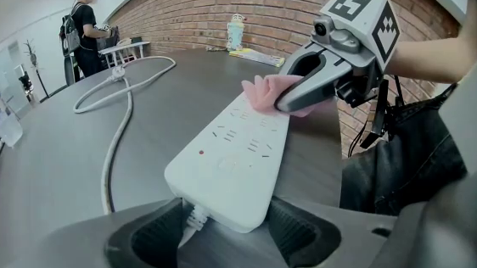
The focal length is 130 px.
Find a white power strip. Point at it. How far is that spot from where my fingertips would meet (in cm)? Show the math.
Where the fingertips would meet: at (235, 195), depth ≈ 11.0 cm
White power strip: at (234, 150), depth ≈ 11.6 cm
Ahead = object depth - fingertip depth = 11.6 - 11.0 = 0.6 cm
Right of the fingertips ≈ 0.0 cm
Down from the fingertips ≈ -4.1 cm
Distance = √(ahead² + right² + down²) = √(0.6² + 0.0² + (-4.1)²) = 4.1 cm
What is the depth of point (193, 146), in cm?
11.4
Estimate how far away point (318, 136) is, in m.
0.188
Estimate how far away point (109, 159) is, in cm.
11.9
